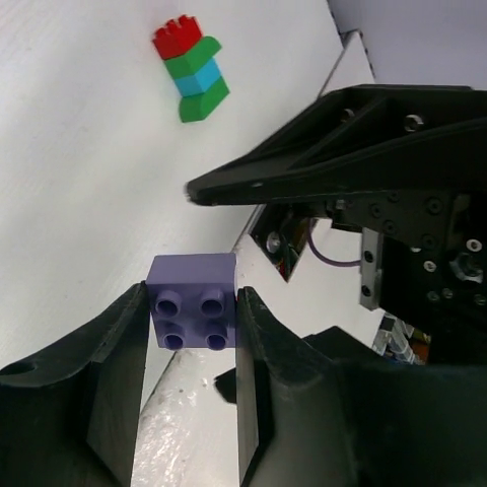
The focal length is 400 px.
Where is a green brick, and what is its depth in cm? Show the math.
Position in the image: (181, 66)
Edge pixels: (169, 73), (218, 43)
Size in the image = sqrt((218 - 169)^2 + (73 - 43)^2) = 57 px
True size ≈ 5.3 cm
Distance = focal length * true size / size in the image = 400 * 5.3 / 57 = 37.2 cm
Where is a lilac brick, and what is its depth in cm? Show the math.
Position in the image: (192, 288)
Edge pixels: (191, 255), (191, 347)
Size in the image = 347 - 255 = 92 px
True size ≈ 3.4 cm
Distance = focal length * true size / size in the image = 400 * 3.4 / 92 = 14.8 cm
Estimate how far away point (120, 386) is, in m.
0.098
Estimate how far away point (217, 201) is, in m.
0.136
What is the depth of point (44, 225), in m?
0.310
